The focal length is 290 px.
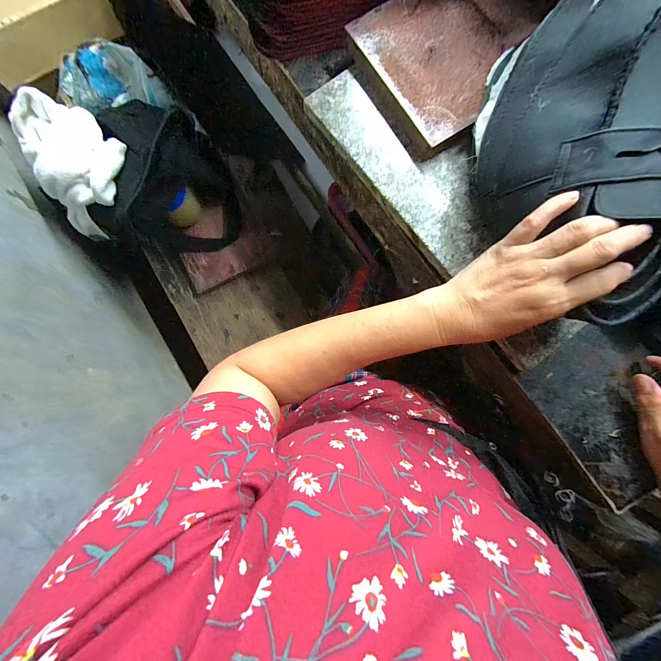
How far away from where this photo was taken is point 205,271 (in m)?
0.589

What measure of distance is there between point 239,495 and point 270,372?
122 millimetres

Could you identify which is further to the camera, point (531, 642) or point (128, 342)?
point (128, 342)

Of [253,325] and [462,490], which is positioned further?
[253,325]

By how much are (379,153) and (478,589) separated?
1.309 ft

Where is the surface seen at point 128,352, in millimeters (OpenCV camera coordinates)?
(-398, 43, 570)

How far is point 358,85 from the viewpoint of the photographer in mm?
348

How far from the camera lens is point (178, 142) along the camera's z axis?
0.503 meters

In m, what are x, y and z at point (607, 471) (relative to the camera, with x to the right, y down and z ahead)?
(0.301, 0.153, 0.314)

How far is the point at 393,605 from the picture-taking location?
0.459 feet

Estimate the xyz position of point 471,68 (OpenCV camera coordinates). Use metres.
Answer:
(0.159, -0.297, 0.327)

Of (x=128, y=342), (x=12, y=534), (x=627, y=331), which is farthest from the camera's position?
(x=128, y=342)

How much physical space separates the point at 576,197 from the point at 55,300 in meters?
0.692

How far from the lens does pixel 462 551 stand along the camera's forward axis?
19.4 cm

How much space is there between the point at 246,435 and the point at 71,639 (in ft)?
0.390

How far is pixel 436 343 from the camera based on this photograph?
0.259m

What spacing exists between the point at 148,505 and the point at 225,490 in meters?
0.037

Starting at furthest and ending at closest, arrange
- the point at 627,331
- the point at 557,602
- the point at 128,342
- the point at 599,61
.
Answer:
the point at 128,342 > the point at 627,331 > the point at 599,61 > the point at 557,602

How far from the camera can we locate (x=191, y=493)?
15.6 cm

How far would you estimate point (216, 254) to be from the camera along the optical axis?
59.4cm

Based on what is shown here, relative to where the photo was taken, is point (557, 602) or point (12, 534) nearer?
point (557, 602)

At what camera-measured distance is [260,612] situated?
12.2cm

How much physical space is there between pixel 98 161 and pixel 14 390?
357 mm
